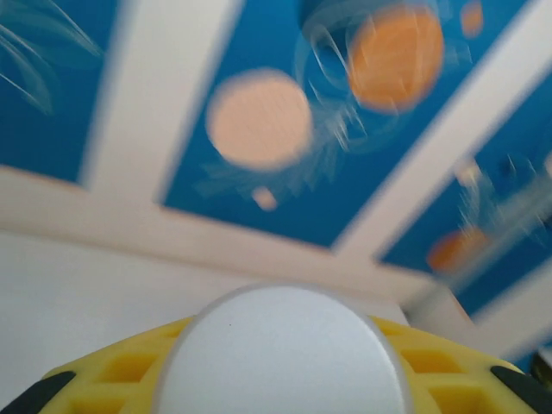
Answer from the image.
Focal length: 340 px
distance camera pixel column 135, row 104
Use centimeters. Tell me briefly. About 51.2 cm from the camera.
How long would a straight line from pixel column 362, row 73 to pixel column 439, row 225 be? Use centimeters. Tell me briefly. Around 46.5 cm, point to point.
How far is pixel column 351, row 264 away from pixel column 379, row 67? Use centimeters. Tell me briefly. Just about 48.8 cm.
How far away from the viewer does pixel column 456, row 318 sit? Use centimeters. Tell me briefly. 92.0 cm or so.
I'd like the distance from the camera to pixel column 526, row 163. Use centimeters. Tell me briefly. Roughly 74.8 cm.
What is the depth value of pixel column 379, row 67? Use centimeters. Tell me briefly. Depth: 54.3 cm.
